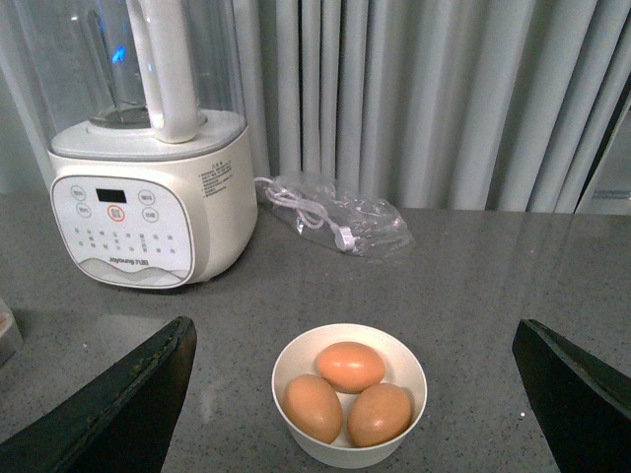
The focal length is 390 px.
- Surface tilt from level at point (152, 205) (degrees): 89
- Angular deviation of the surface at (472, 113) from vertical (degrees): 2
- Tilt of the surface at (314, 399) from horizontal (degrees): 6
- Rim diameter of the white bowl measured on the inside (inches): 4
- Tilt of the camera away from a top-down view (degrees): 60
